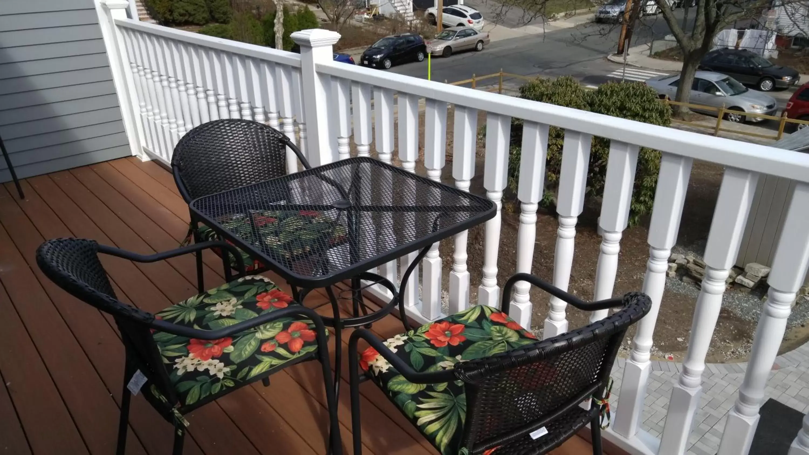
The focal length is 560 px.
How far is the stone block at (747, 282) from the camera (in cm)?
782.4
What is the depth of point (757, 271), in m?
7.801
